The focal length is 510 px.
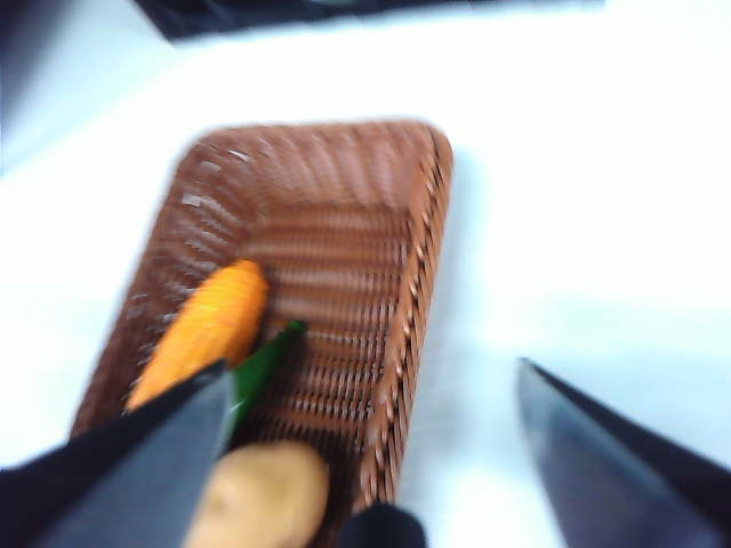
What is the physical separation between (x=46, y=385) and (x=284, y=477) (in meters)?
0.417

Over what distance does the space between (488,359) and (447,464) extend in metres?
0.229

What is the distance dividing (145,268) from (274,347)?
0.099 m

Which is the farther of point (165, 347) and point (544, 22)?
point (544, 22)

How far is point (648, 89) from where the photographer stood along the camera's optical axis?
0.343 meters

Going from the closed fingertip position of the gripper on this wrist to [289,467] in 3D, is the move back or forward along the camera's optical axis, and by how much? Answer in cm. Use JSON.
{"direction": "back", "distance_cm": 4.3}

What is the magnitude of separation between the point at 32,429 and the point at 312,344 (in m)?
0.234

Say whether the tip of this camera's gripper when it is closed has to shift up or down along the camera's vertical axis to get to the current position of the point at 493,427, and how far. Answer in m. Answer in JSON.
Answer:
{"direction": "down", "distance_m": 0.057}

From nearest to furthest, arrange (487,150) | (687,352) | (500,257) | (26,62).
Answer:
(687,352) → (500,257) → (487,150) → (26,62)

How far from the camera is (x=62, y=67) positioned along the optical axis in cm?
57.3

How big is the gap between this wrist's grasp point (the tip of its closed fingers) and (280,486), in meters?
0.064

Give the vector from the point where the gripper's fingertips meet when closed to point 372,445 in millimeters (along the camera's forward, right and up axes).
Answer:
(116, -2, -51)

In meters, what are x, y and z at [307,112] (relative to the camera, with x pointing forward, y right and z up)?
(0.430, -0.056, 0.134)

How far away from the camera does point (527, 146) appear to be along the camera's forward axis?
0.354 meters

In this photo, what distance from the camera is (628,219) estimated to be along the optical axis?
31.1cm

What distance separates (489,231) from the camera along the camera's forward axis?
336mm

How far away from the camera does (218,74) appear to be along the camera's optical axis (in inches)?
19.08

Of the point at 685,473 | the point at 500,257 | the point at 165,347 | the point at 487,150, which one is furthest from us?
the point at 487,150

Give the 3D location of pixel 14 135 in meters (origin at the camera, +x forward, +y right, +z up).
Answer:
(0.549, -0.383, 0.146)

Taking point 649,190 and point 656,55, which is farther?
point 656,55

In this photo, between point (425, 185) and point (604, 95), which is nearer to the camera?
point (425, 185)

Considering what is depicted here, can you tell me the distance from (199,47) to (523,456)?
47.0cm

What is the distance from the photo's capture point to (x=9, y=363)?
1.370ft

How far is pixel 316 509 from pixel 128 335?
0.885 feet

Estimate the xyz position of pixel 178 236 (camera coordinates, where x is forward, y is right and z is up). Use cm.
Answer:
(34.0, -12.9, 2.3)

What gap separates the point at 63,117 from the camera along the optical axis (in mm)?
534

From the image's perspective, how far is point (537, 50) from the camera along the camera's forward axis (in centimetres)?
38.4
